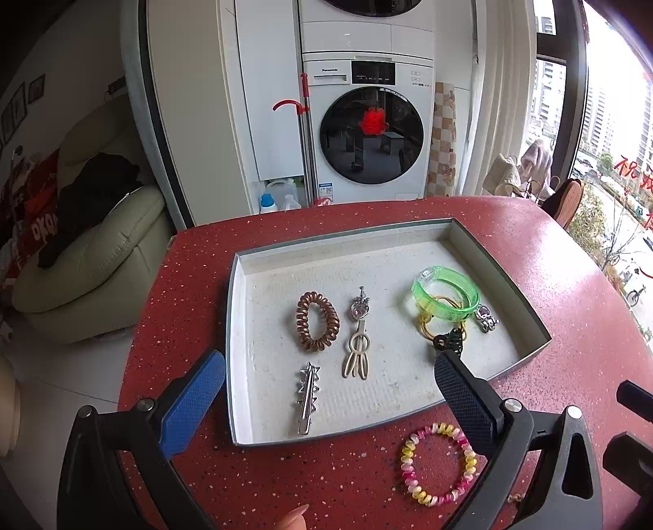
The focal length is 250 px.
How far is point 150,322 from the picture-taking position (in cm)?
25.9

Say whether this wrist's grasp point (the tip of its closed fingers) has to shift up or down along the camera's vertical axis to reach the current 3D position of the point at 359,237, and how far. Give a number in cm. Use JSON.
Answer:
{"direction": "up", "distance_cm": 8.5}

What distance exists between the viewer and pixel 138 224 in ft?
2.107

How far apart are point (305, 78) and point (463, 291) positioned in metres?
0.860

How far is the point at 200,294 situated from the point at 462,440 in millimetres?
322

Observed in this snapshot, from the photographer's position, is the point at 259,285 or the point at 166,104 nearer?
the point at 259,285

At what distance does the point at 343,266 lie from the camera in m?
0.302

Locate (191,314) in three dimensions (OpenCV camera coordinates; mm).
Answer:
(-165, 43, 268)

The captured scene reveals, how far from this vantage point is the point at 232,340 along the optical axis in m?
0.208

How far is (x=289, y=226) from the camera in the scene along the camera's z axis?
1.252 feet

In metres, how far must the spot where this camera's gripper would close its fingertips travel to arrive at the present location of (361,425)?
0.095

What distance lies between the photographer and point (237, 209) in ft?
3.021

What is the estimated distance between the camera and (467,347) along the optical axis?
21.2cm

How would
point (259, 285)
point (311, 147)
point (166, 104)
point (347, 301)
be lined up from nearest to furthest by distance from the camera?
point (347, 301)
point (259, 285)
point (166, 104)
point (311, 147)

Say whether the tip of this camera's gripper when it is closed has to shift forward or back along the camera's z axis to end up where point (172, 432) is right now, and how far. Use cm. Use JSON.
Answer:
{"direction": "back", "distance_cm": 7.2}

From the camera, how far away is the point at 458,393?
0.271ft

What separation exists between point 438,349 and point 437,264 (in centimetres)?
12.3

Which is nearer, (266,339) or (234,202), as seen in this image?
(266,339)

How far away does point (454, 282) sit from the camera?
266 mm

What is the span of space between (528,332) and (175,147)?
1044mm

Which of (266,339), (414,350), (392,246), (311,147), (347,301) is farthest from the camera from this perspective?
(311,147)

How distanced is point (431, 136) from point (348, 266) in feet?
3.687

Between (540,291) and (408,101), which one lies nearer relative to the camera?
(540,291)

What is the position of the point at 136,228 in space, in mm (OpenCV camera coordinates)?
(-623, -164, 626)

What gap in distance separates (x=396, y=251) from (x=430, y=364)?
0.159m

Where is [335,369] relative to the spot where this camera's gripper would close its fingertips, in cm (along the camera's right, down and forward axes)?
(0.6, 4.4, 8.0)

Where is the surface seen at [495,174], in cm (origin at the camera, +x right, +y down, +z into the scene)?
(62.2, -39.1, 73.6)
